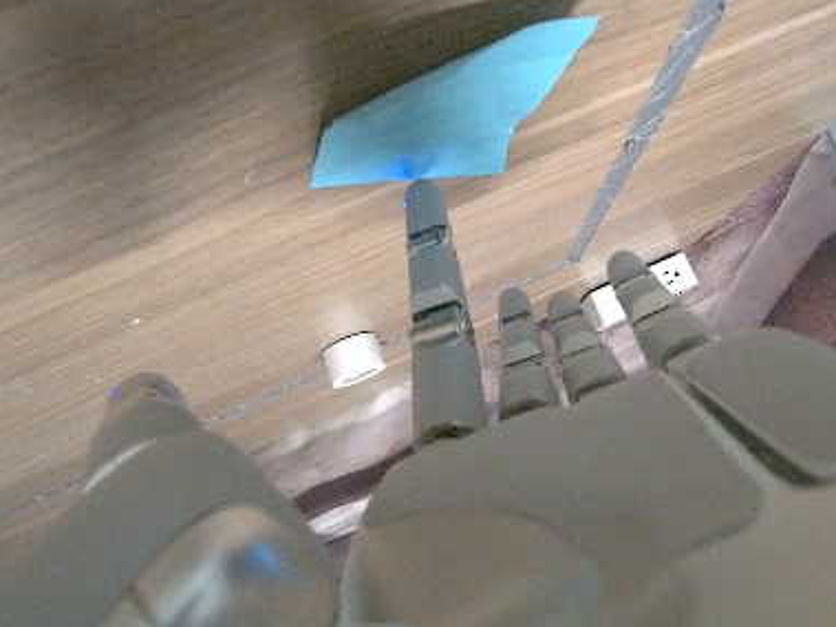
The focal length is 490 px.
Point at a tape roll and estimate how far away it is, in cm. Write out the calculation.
Position in the image: (354, 358)
Opposite edges: (325, 368), (382, 349)
Size in the image = sqrt((382 - 325)^2 + (368 - 349)^2) = 60 px
Real size ≈ 4.2 cm
Distance = focal length * real size / size in the image = 490 * 4.2 / 60 = 34.3 cm
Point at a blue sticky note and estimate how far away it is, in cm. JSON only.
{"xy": [448, 100], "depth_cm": 15.2}
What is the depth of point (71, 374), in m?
0.22
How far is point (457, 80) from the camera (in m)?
0.14
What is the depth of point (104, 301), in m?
0.18
